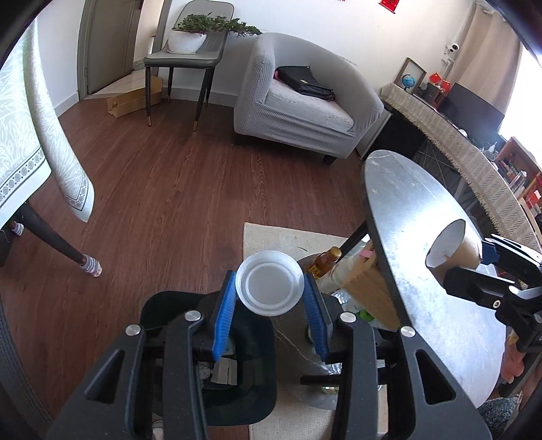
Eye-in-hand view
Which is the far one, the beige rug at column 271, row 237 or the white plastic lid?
The beige rug is more distant.
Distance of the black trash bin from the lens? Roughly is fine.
The black trash bin sits about 17 in away.
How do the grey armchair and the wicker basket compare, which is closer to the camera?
The wicker basket sits closer.
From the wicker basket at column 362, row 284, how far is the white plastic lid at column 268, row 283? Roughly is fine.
approx 9 in
